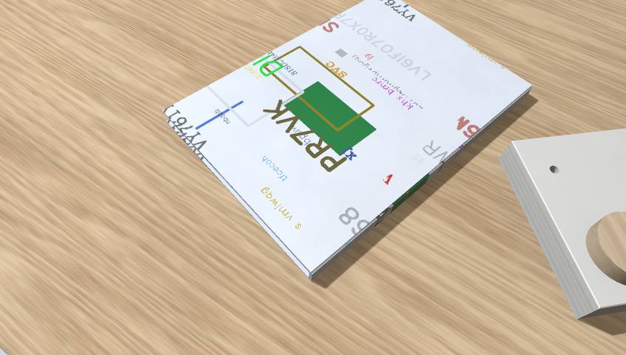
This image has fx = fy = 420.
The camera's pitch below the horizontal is 57 degrees.
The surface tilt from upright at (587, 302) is 0 degrees.
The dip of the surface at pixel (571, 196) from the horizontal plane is 0 degrees.
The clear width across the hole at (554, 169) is 5 mm.
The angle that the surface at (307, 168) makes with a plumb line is 90 degrees.
